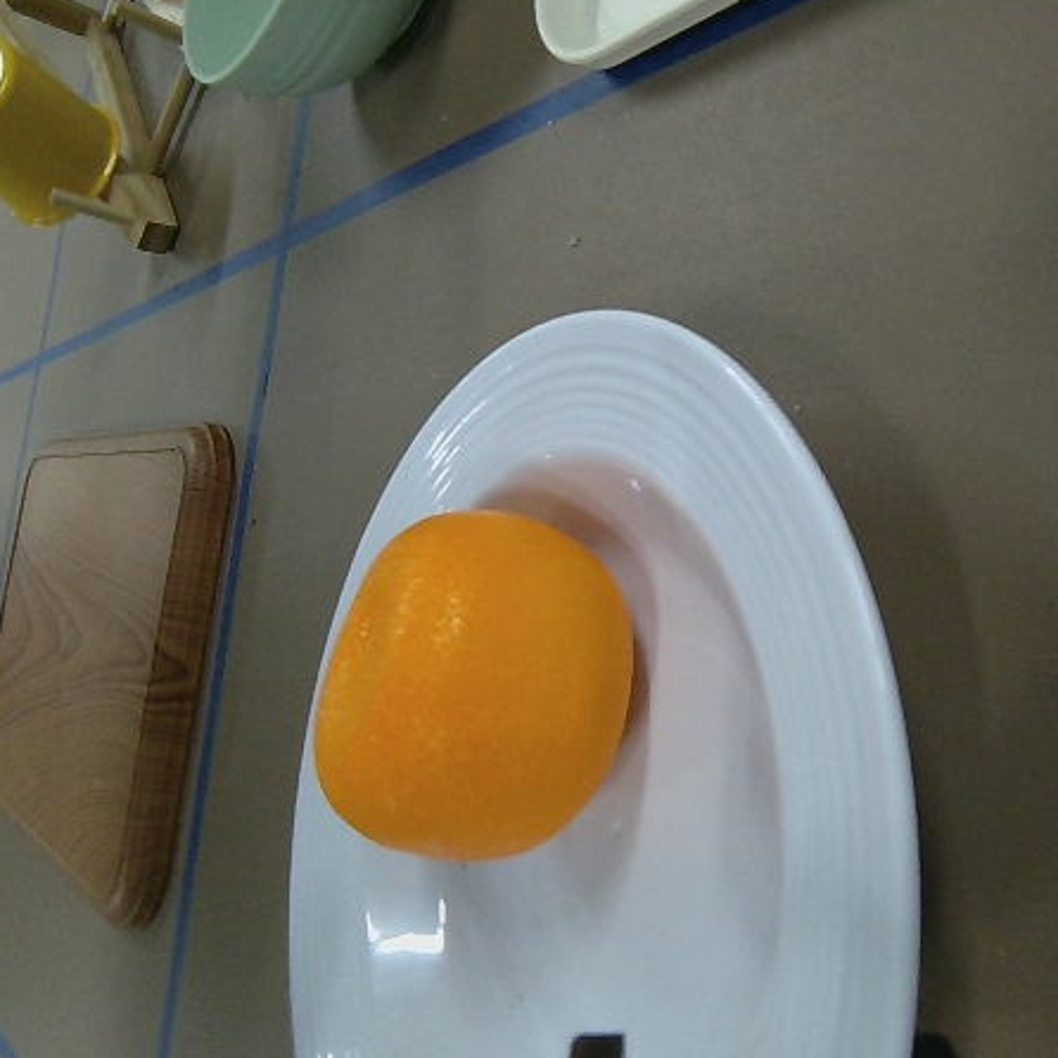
Taking the white round plate at (719,916) as the reference point, is the orange at (473,712) to the right or to the left in the picture? Answer in JSON. Answer: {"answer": "left"}
Is the orange at (473,712) less than 50mm wide? Answer in JSON. Answer: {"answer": false}
Starting at the orange at (473,712) in the picture, would you move down or up to reach the white round plate at (719,916)? Answer in JSON. Answer: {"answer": "down"}
